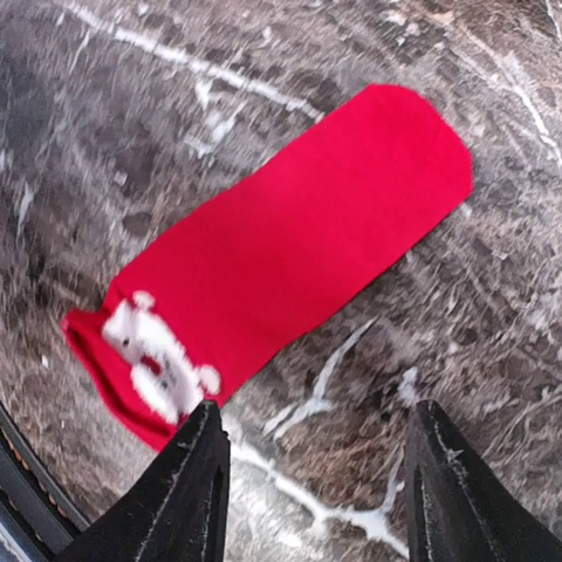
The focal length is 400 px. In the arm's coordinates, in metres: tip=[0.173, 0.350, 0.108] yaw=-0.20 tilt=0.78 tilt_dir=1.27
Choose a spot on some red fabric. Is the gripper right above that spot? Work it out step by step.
Red fabric: pixel (267, 260)
Where the gripper would land: (297, 385)
Gap right in the picture ≈ -0.014 m
Gap up in the picture ≈ 0.056 m
Picture right, in the arm's axes = (cos(yaw), sin(yaw)) = (cos(-0.20), sin(-0.20)) = (0.980, -0.199)
Picture up, in the arm's axes = (-sin(yaw), cos(yaw)) = (0.199, 0.980)
Move = gap right · picture right + gap up · picture up = -0.014 · (0.980, -0.199) + 0.056 · (0.199, 0.980) = (-0.003, 0.058) m
New position = tip + move = (0.173, 0.350) + (-0.003, 0.058) = (0.170, 0.408) m
Distance to move = √((-0.003)² + 0.058²) = 0.058 m
Lined up (within 0.02 m)? 0.058 ≥ 0.02, so no
